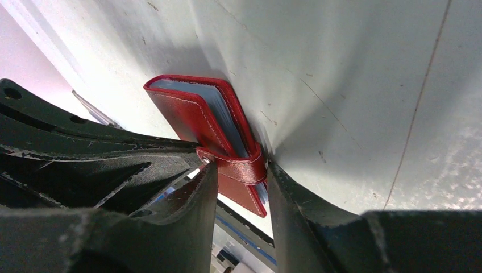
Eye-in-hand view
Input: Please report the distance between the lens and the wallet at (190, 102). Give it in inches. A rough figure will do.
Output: 5 inches
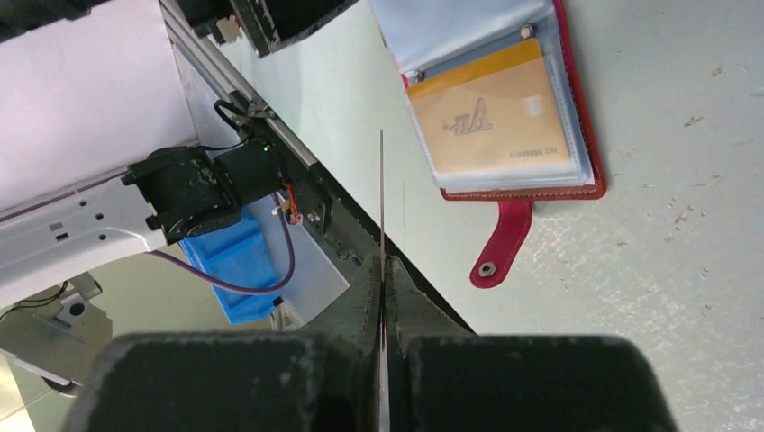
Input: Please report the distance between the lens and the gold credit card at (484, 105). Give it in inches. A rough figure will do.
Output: 8 inches
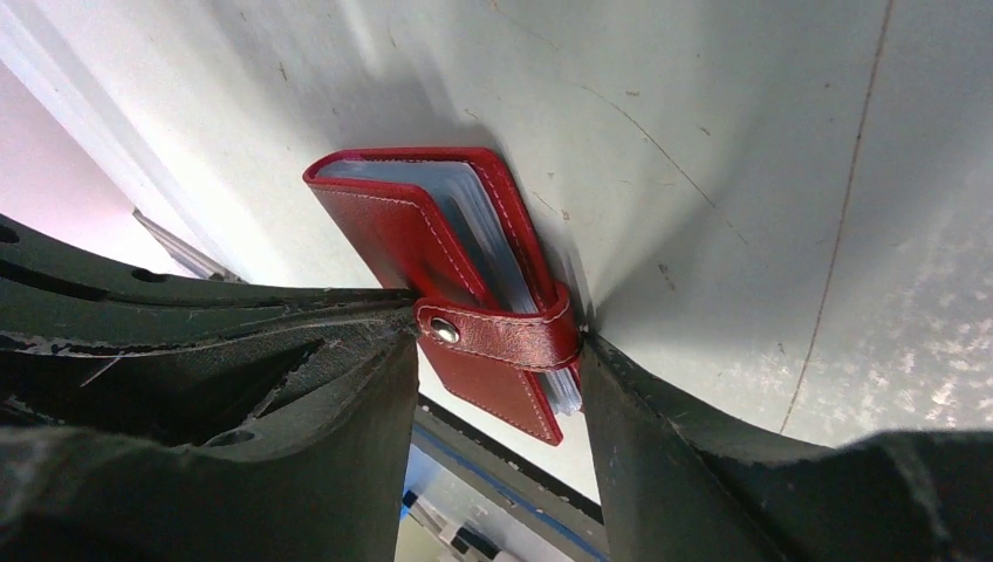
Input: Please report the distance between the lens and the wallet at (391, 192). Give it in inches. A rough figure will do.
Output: 5 inches
